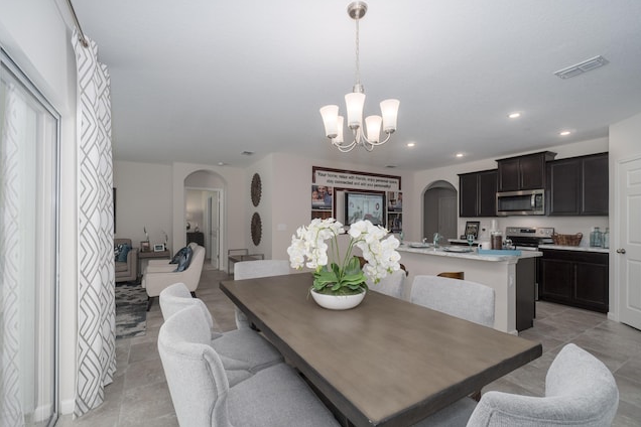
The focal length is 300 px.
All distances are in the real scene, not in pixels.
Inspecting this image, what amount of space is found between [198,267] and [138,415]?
2598 millimetres

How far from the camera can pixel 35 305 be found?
1.70m

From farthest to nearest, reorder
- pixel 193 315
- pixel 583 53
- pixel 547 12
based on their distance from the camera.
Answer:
pixel 583 53
pixel 547 12
pixel 193 315

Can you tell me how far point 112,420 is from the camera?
1868mm

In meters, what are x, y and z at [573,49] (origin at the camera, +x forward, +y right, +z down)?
(2.10, 1.80, -1.16)

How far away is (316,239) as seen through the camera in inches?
61.6

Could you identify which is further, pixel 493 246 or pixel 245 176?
pixel 245 176

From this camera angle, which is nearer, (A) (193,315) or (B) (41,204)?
(A) (193,315)

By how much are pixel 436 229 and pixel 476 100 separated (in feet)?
19.5

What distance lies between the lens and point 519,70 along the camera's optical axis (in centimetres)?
241

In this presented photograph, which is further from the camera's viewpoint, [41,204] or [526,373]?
[526,373]

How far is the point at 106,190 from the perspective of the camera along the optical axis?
7.11 ft

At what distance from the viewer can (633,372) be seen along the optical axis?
245 centimetres

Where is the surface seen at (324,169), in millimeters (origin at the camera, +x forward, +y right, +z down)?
(5905, 70, -872)

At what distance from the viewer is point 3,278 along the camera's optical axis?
1344 millimetres

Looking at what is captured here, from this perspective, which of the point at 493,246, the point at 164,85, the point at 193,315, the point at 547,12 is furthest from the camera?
the point at 493,246

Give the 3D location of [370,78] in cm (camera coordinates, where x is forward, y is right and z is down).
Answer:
(254, 43, -116)

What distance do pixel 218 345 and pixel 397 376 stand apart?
1251 millimetres

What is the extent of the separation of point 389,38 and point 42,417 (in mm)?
3145

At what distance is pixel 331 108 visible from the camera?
2.02 m

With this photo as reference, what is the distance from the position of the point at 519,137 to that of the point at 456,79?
2.46m

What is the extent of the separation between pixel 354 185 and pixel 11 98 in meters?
5.42

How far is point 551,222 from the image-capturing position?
5000 mm
